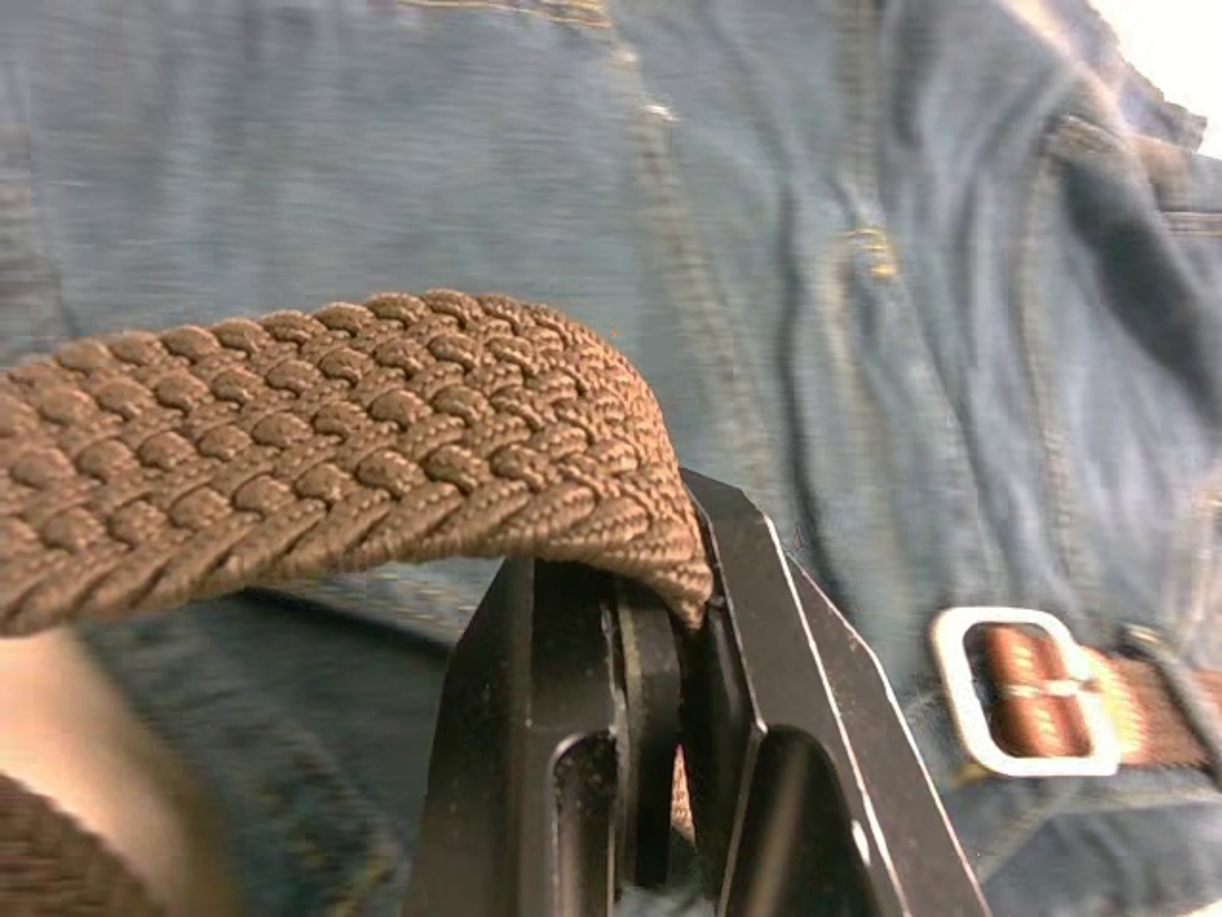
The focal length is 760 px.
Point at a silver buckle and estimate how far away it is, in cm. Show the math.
Pixel: (1100, 763)
Opposite edges: (990, 608), (1052, 776)
Size in the image = √((1052 - 990)² + (776 - 608)²) = 179 px
Actual size ≈ 4.5 cm
Depth = focal length · actual size / size in the image = 760 · 4.5 / 179 = 19.1 cm
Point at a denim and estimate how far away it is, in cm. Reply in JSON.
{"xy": [898, 253], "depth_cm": 25.7}
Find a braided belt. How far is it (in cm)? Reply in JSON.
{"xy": [184, 463], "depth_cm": 5.7}
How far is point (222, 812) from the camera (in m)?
0.122
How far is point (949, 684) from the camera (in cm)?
19.9
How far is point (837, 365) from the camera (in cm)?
22.4
